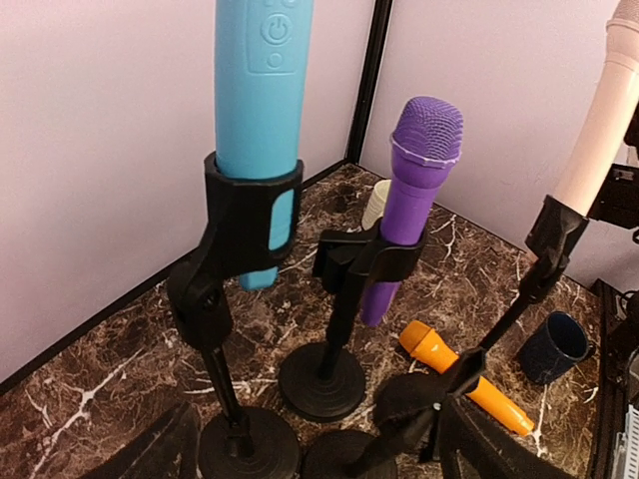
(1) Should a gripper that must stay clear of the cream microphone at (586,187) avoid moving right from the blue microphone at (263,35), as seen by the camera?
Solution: Yes.
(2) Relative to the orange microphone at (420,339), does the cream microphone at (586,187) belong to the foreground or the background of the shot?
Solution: The foreground.
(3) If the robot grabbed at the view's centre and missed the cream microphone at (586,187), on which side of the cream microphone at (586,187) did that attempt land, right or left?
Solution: Left.
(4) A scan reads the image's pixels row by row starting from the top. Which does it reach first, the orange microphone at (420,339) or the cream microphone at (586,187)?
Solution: The cream microphone.
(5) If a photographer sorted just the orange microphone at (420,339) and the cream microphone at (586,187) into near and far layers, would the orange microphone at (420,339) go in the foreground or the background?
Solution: The background.
